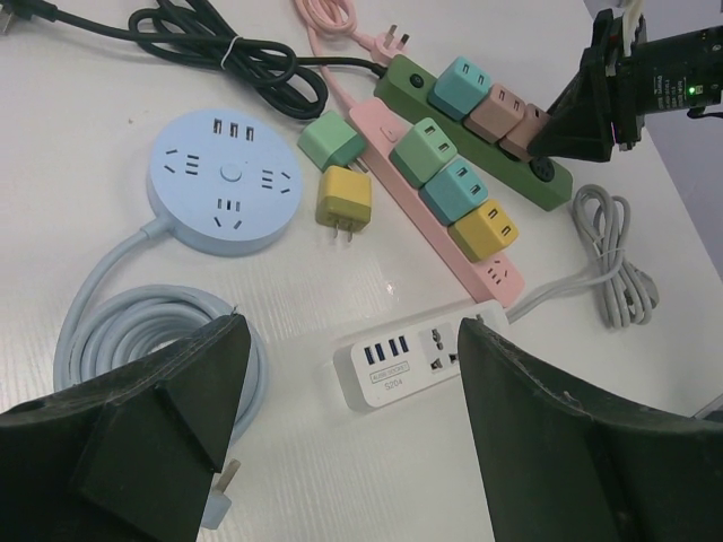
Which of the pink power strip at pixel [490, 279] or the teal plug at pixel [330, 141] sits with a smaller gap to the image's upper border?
The teal plug.
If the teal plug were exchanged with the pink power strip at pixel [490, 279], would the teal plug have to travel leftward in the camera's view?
No.
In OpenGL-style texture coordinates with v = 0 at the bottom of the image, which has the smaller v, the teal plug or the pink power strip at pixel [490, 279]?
The pink power strip.
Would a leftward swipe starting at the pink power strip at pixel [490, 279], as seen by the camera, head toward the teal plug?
Yes.
